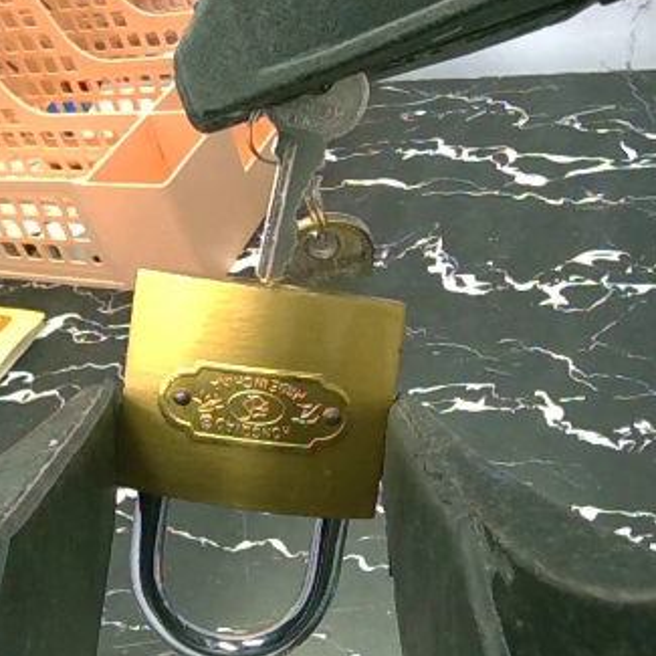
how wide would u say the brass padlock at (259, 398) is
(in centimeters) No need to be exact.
Roughly 5 centimeters.
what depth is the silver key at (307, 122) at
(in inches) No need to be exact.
Its depth is about 5 inches.
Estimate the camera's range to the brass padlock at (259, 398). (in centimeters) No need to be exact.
It's roughly 14 centimeters from the lens.
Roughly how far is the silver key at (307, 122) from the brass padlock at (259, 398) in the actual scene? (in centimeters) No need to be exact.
About 5 centimeters apart.
